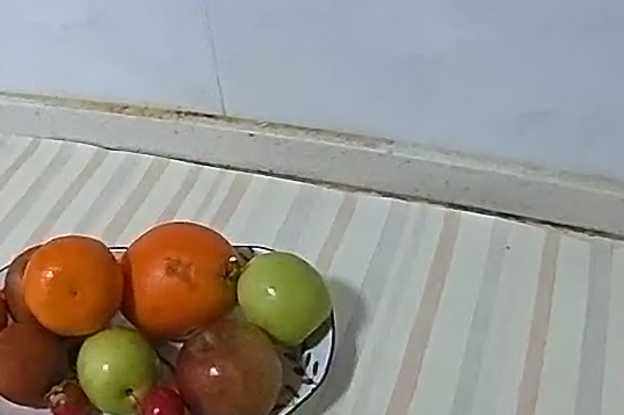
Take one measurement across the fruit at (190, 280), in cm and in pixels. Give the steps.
True size ≈ 7.1 cm
Opposite edges: (123, 280), (234, 280)
Size in the image = 234 − 123 = 111 px
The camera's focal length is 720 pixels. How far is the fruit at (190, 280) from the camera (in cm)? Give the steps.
Depth = focal length × true size ÷ size in the image = 720 × 7.1 ÷ 111 = 46.1 cm
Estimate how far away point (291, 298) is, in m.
0.440
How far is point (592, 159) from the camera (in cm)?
50.1
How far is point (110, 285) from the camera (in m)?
0.438
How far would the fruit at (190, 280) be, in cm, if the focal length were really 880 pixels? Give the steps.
Depth = focal length × true size ÷ size in the image = 880 × 7.1 ÷ 111 = 56.3 cm
